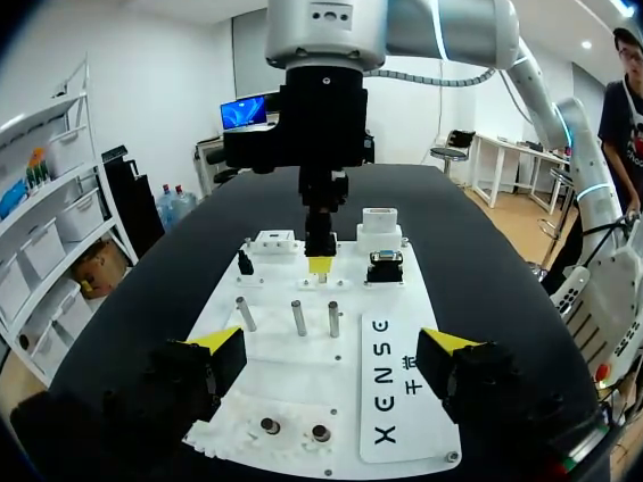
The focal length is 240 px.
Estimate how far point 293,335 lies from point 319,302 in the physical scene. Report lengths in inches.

It's about 2.0 inches.

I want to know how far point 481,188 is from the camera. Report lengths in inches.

Close to 102.0 inches.

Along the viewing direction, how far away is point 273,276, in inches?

Looks like 11.6 inches.

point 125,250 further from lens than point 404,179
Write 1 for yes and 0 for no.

1

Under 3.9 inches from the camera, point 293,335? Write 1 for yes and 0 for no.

0

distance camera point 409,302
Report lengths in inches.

9.4 inches from the camera.

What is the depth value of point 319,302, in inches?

Looks like 9.8 inches.

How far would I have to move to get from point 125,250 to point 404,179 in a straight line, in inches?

Roughly 65.9 inches.

